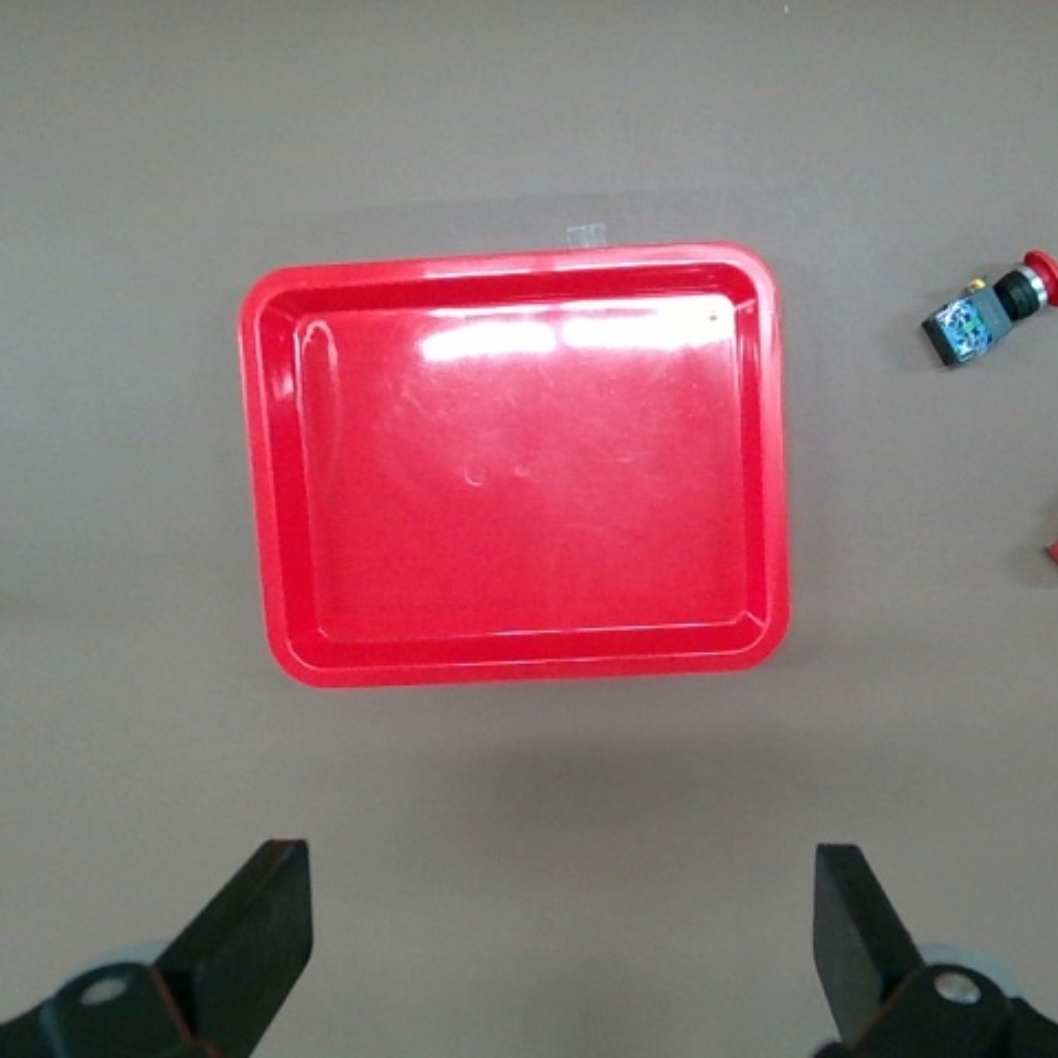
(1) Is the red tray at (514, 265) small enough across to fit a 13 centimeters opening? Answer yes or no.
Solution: no
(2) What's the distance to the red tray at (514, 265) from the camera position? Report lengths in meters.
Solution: roughly 0.518 meters
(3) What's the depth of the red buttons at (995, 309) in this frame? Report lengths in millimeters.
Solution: roughly 511 millimeters
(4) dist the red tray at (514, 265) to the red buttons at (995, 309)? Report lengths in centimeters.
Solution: roughly 29.1 centimeters
